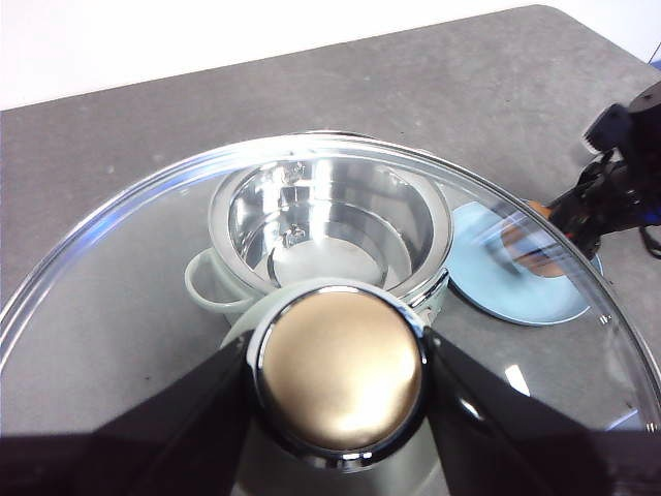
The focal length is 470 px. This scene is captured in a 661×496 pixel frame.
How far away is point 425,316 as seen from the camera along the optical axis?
42.9 centimetres

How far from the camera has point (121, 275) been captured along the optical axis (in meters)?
0.548

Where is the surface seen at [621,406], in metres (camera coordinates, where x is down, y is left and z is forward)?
(0.163, -0.292, 0.486)

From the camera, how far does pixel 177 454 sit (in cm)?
7.8

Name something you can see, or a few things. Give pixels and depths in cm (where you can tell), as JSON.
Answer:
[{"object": "clear glass lid", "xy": [124, 279]}, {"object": "plate", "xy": [507, 285], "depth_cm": 57.0}, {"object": "potato", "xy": [536, 254]}]

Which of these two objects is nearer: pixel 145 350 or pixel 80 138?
pixel 145 350

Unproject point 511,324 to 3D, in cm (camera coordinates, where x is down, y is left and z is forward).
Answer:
(8.8, -19.9, 53.9)

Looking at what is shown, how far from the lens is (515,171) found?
28.26 inches

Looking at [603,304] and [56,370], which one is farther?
[56,370]

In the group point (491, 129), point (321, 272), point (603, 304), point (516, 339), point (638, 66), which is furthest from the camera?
point (638, 66)

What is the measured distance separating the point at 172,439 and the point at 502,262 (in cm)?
56.5

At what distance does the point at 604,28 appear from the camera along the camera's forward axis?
4.039 feet

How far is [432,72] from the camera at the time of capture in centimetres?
87.9

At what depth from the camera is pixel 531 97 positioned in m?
0.848

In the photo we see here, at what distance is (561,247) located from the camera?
17.3 centimetres

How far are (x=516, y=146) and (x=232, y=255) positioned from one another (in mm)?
534

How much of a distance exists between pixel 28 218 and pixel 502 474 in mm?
671

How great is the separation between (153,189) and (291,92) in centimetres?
68.4
